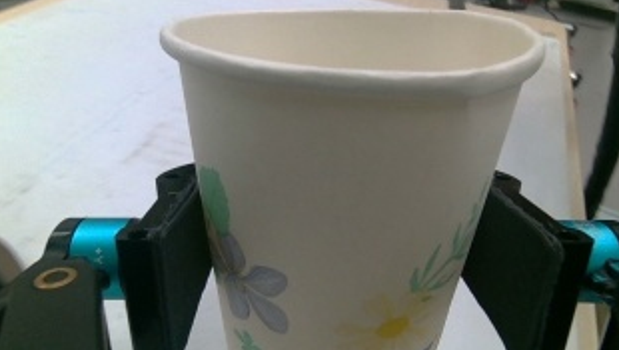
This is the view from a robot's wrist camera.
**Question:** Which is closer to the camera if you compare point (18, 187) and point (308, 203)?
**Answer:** Point (308, 203)

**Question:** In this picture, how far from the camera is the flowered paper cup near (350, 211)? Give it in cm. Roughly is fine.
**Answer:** 6 centimeters

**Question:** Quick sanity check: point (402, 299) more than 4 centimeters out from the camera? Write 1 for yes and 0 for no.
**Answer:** 1

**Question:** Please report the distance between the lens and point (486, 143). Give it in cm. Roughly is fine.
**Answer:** 7 centimeters

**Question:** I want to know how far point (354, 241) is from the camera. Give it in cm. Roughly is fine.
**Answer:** 7 centimeters

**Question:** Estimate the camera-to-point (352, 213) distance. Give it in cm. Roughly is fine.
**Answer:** 6 centimeters

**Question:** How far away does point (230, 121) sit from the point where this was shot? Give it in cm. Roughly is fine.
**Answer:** 6 centimeters

